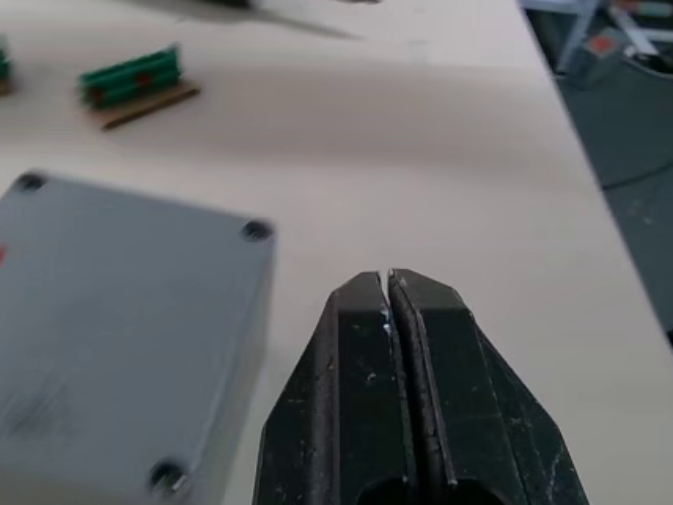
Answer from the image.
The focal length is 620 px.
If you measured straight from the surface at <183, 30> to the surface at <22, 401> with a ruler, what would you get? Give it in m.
Just about 0.245 m.
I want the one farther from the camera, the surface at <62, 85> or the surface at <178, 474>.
The surface at <62, 85> is the more distant one.
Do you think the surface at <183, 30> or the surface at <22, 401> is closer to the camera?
Should be the surface at <22, 401>.
